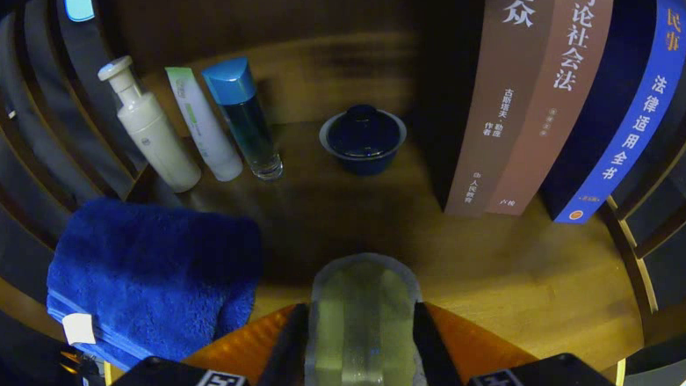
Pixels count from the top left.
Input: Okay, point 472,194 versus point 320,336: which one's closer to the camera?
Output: Point 320,336.
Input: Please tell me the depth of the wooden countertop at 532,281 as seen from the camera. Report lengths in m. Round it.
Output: About 0.18 m.
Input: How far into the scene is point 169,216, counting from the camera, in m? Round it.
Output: About 0.19 m.
